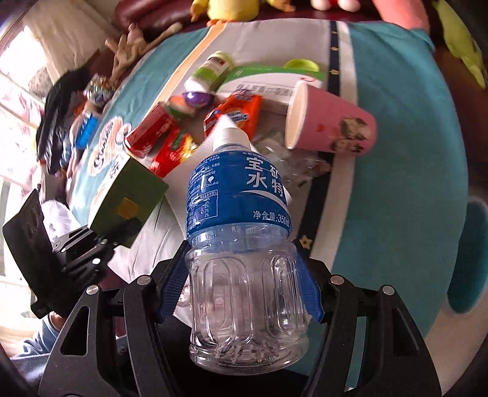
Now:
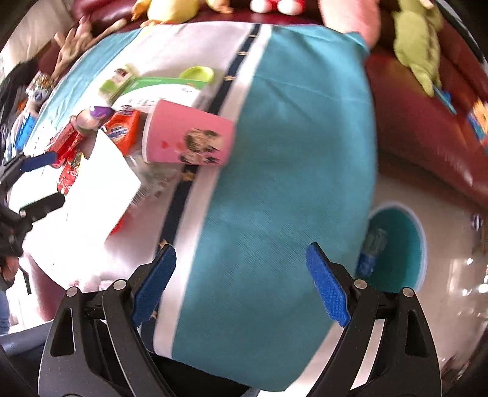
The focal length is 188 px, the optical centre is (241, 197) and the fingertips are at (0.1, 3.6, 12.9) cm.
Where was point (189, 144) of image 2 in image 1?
[343, 130]
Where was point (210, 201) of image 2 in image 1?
[351, 193]
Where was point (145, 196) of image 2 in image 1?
[285, 187]
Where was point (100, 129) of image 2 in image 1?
[211, 114]
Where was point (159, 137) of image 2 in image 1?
[315, 120]
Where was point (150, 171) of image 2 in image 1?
[288, 160]
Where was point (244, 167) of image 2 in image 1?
[375, 159]
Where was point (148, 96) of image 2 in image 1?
[263, 83]
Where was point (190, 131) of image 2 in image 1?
[344, 117]
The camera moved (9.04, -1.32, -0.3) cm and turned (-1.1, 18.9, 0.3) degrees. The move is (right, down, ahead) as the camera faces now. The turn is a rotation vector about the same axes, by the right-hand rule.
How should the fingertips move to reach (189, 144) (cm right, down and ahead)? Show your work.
In image 1: (343, 130)
Lens distortion: too large to triangulate
Depth ~ 17.1 cm
Right of the camera ~ -5.0 cm
Down from the camera ~ -5.1 cm
From the fingertips = (right, down, depth) - fingertips = (-5.0, -5.1, 17.1) - (0.1, 3.6, 12.9) = (-5.1, -8.7, 4.2) cm
Would the fingertips close on that exact spot? no
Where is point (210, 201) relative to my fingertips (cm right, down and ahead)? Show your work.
In image 1: (351, 193)
Lens distortion: too large to triangulate
Depth ~ 21.3 cm
Right of the camera = (x - centre x) * depth / focal length = (210 - 241) * 21.3 / 188 = -3.5 cm
Down from the camera = (y - centre y) * depth / focal length = (201 - 197) * 21.3 / 188 = 0.5 cm
From the fingertips = (right, down, depth) - fingertips = (-3.5, 0.5, 21.3) - (0.1, 3.6, 12.9) = (-3.6, -3.1, 8.4) cm
Would the fingertips close on that exact spot? no
